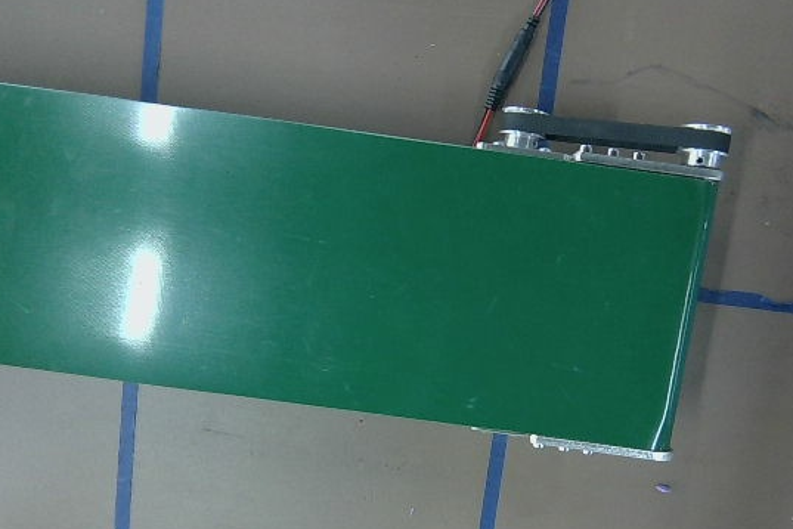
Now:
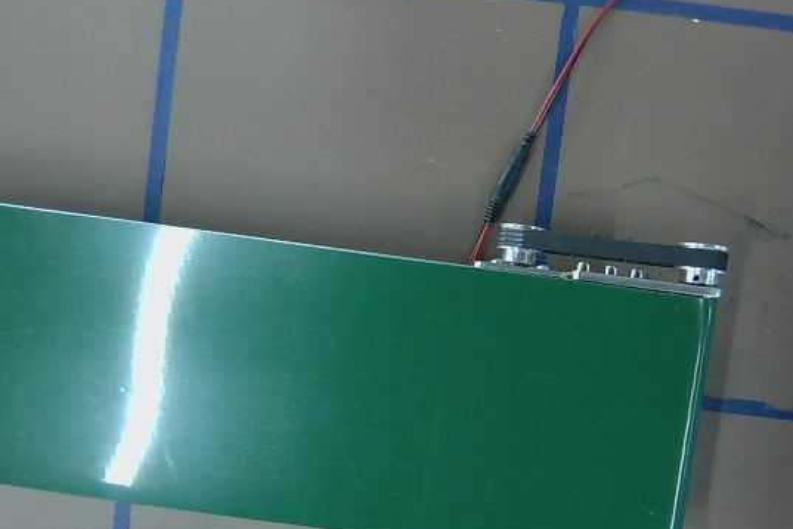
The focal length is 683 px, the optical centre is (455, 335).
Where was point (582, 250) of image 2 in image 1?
[584, 133]
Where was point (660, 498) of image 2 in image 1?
[656, 379]
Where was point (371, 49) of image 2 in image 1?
out of view
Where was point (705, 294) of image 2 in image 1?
[706, 176]
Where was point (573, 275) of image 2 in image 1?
[575, 157]
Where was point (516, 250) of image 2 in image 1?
[518, 134]
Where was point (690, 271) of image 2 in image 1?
[692, 153]
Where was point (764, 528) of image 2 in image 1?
[755, 417]
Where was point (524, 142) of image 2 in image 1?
[527, 26]
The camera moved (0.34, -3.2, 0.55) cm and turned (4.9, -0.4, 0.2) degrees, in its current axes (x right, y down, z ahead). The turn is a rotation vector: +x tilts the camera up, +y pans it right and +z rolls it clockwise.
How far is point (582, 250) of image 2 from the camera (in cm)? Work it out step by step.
Same point in image 1: (584, 133)
Lens distortion: small
Without the rotation = (584, 133) rotated by (-4.9, 0.4, -0.2) degrees = (586, 194)
Disparity in y = 194 - 250 = -56 px
Pixels from centre = 194 - 335 = -141 px
Depth = (focal length * move down - pixels from centre * move ahead) / disparity = (683 * (-3.2) - (-141) * 0.55) / (-56) = (-2185.6 - (-77.55)) / (-56) = -2108.05 / (-56) = 37.6 cm
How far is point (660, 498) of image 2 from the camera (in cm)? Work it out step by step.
Same point in image 1: (656, 379)
Lens distortion: small
Without the rotation = (656, 379) rotated by (-4.9, 0.4, -0.2) degrees = (663, 438)
Disparity in y = 438 - 498 = -60 px
Pixels from centre = 438 - 335 = 103 px
Depth = (focal length * move down - pixels from centre * move ahead) / disparity = (683 * (-3.2) - 103 * 0.55) / (-60) = (-2185.6 - 56.65) / (-60) = -2242.25 / (-60) = 37.4 cm
